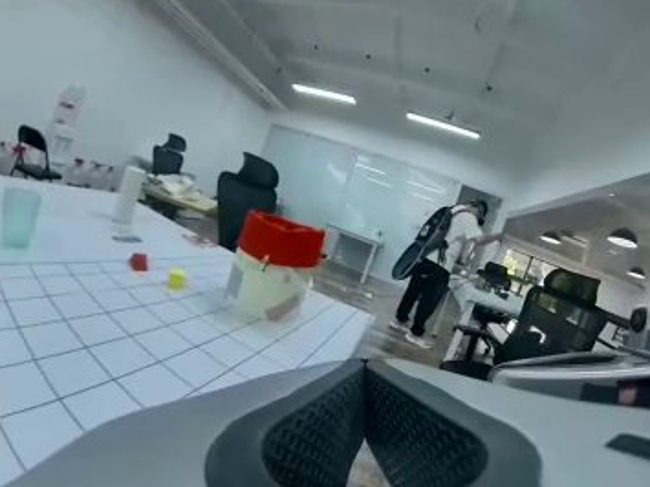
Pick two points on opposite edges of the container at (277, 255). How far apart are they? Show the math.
Actual span ≈ 16.1 cm
Opposite edges: (236, 257), (309, 280)
Apparent span = sqrt((309 - 236)^2 + (280 - 257)^2) = 77 px
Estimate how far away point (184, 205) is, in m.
1.692
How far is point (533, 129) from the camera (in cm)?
458.7
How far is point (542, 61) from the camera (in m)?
3.050
